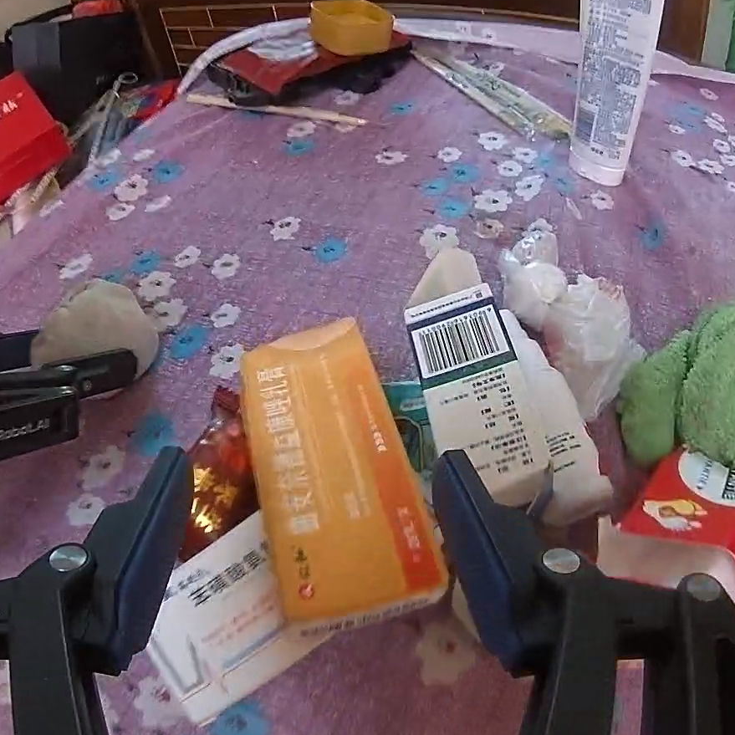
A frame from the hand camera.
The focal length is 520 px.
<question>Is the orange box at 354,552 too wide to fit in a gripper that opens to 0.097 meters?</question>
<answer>no</answer>
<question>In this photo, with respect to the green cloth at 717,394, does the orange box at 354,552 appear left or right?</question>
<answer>left</answer>
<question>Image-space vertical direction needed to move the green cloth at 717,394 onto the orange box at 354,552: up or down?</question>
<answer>down</answer>
